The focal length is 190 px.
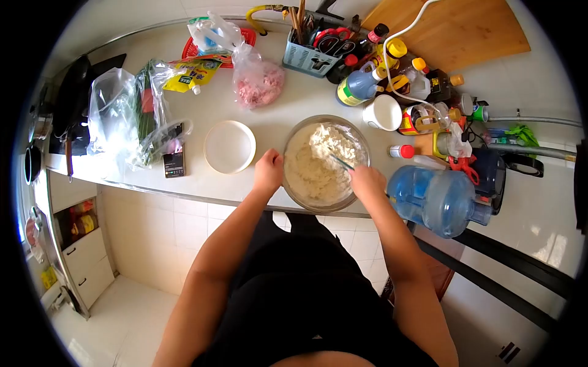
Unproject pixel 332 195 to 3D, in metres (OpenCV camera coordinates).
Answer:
(0.086, 0.024, 0.539)

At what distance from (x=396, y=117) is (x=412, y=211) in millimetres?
330

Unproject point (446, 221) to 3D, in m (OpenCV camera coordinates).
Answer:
(0.379, 0.090, 0.382)

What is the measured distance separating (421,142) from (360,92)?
0.35 m

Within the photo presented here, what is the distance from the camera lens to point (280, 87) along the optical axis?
0.47m

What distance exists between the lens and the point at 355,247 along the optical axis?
160.0cm

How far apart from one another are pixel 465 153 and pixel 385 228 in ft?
1.65

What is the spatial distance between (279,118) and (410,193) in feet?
1.60

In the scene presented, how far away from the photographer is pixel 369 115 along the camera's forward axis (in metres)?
0.56

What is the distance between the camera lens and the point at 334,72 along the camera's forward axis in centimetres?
47.7

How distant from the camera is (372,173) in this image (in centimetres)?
42.6

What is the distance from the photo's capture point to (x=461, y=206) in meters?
0.37

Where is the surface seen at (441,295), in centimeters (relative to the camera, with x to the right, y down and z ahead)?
(260.0, 202.4, 234.2)

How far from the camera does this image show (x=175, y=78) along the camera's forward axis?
1.114 feet

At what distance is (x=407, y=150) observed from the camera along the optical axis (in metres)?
0.51

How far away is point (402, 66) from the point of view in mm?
400

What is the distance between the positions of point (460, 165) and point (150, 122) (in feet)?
3.48

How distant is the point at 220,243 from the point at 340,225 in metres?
1.31
